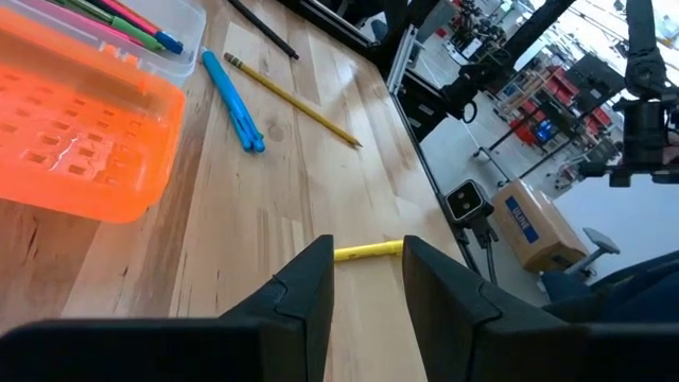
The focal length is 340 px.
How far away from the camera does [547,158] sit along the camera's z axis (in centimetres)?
344.5

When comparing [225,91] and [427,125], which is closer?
[225,91]

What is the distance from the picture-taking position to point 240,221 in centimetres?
25.1

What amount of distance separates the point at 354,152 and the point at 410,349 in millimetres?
242

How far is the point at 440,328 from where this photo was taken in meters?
0.074

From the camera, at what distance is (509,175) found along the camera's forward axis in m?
3.470

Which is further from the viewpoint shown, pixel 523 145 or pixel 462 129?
pixel 462 129

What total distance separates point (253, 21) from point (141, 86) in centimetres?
31.1

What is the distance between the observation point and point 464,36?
3.743 meters

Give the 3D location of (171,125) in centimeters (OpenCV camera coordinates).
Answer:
(-11.9, -4.8, 23.8)

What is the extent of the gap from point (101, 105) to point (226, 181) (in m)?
0.098

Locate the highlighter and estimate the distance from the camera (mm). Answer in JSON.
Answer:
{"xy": [369, 252], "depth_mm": 313}

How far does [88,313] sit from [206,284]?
5.8 cm

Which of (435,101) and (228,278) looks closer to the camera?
(228,278)

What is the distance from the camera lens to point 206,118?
0.302 m

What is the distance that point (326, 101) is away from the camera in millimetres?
484

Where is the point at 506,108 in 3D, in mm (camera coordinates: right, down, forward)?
(1839, -955, 3820)

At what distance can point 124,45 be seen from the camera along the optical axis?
24.6 cm
